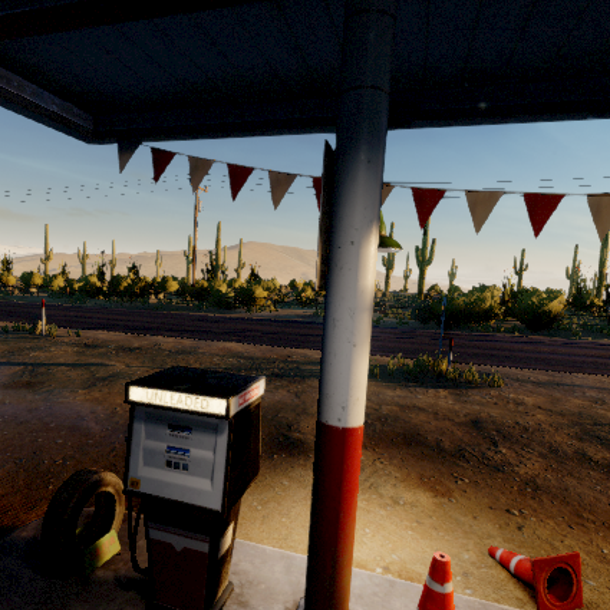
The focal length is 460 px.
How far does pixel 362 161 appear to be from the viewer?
2562 millimetres

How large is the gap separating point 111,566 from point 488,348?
14734 millimetres

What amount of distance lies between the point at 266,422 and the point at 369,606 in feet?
13.8

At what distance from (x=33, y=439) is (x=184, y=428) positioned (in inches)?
178

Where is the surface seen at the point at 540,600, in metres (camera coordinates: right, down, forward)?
(1.71, 2.19, 3.50)

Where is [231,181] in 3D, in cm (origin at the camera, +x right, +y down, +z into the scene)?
(-86, -138, 518)

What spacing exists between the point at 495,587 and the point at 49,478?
457cm

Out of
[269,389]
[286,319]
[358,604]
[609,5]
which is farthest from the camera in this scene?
[286,319]

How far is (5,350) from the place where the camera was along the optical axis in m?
11.5

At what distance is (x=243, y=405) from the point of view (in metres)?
2.72

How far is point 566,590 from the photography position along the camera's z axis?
365cm

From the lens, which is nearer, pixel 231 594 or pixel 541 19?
pixel 231 594

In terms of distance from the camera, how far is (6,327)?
45.9 ft

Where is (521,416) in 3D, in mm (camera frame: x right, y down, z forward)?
(3647, 1951, 8287)

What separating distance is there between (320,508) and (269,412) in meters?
5.10

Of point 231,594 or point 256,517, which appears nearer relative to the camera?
point 231,594

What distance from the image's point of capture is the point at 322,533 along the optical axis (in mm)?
2694

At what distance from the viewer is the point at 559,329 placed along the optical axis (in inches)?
927

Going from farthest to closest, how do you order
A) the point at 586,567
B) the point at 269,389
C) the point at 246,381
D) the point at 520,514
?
the point at 269,389 → the point at 520,514 → the point at 586,567 → the point at 246,381

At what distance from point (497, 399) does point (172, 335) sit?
10044mm

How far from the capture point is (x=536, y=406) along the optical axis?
9034 mm

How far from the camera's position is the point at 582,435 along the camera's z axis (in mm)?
7541

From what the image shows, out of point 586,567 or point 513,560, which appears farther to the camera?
point 586,567
